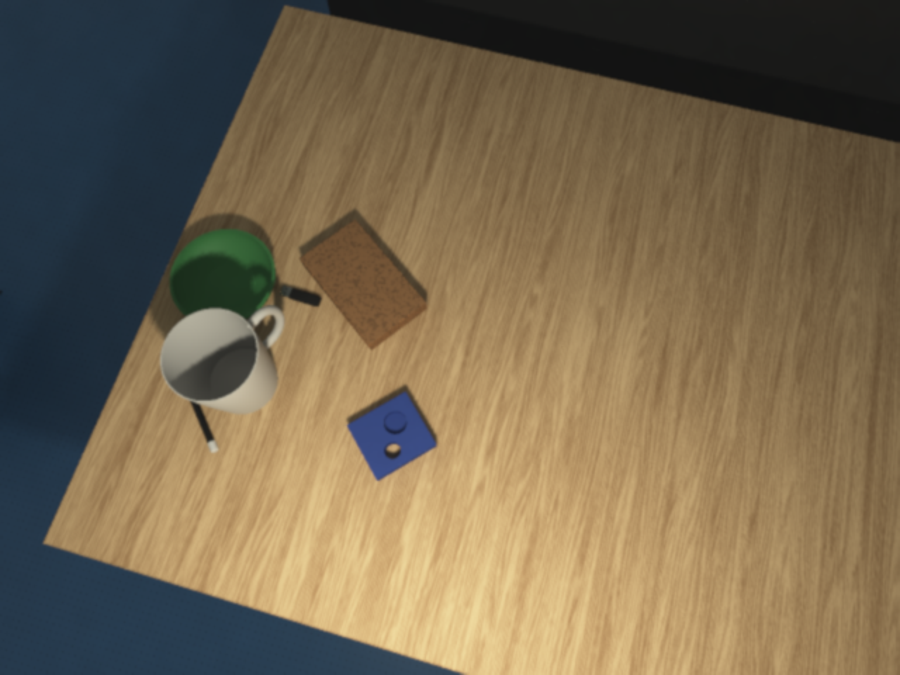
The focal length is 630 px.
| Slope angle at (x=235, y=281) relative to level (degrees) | 0 |
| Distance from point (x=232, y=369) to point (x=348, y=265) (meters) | 0.175 |
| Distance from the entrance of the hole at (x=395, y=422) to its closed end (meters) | 0.009 |
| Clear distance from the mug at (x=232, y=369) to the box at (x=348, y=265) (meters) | 0.059 |
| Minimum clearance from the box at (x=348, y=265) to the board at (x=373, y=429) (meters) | 0.065 |
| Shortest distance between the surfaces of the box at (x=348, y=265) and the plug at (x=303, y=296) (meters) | 0.007 |
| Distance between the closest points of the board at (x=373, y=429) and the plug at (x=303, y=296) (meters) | 0.143 |
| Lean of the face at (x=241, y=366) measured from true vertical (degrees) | 90 |
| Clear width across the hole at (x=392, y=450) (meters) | 0.018 |
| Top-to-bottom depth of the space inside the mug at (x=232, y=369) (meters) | 0.104 |
